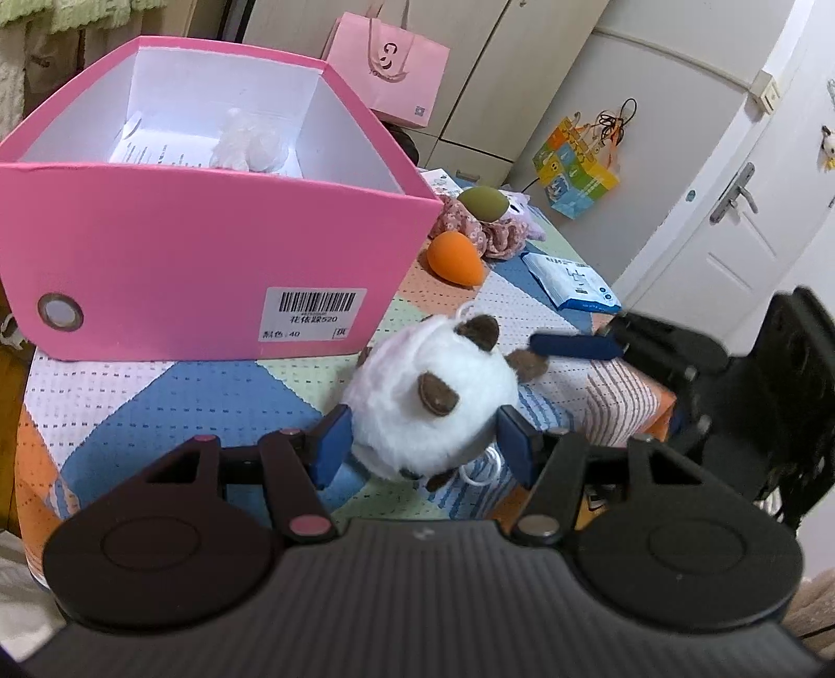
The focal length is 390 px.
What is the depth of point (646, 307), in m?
1.07
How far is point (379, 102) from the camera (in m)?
0.88
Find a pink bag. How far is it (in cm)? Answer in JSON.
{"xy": [392, 67], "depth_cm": 84.6}
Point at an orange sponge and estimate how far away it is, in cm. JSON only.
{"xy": [453, 257], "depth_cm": 31.1}
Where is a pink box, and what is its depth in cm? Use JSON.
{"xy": [134, 250], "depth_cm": 11.7}
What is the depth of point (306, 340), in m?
0.20
